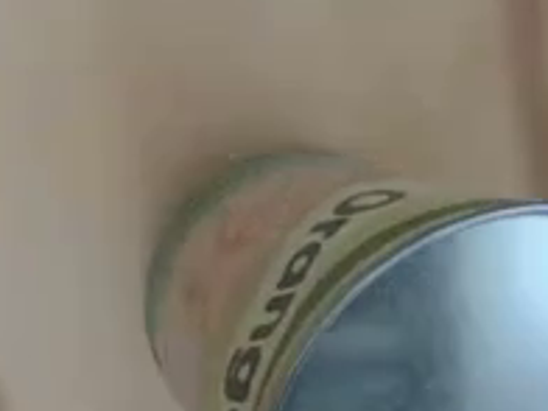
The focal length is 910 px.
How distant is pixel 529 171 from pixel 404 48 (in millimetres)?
41

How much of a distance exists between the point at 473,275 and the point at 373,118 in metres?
0.086

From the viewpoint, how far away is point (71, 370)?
211 mm

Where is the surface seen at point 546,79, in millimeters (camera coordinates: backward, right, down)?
(-210, 59, -27)

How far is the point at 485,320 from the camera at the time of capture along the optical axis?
0.127m

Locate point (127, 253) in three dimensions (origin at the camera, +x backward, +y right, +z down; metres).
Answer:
(-0.207, -0.034, 0.011)

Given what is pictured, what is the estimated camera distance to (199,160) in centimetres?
20.4

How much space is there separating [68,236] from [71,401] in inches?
1.62

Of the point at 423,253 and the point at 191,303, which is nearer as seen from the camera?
the point at 423,253

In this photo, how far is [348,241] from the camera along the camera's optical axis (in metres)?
0.124

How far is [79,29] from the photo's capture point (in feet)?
0.641

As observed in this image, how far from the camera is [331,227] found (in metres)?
0.132

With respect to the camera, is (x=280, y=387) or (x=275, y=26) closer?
(x=280, y=387)

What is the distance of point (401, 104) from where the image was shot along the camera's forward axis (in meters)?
0.207

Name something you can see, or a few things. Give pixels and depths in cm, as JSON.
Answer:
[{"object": "orange-labelled can", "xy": [493, 401], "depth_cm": 12.7}]

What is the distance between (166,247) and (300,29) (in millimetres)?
55

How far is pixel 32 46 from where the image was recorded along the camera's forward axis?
0.640ft

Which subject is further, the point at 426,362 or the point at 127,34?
the point at 127,34
